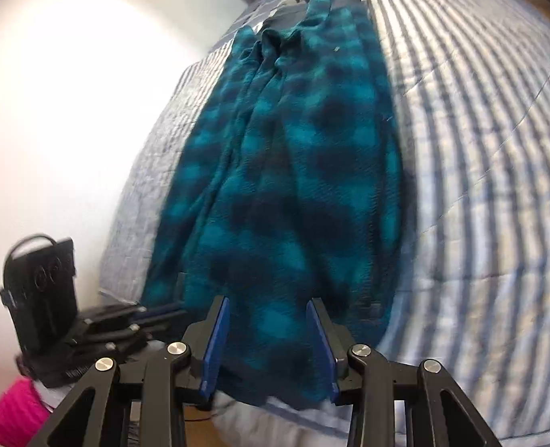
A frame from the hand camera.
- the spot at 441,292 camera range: 13 centimetres
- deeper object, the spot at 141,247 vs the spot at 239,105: the spot at 141,247
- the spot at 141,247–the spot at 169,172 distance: 15 centimetres
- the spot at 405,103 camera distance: 19 centimetres
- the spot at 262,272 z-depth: 19 centimetres
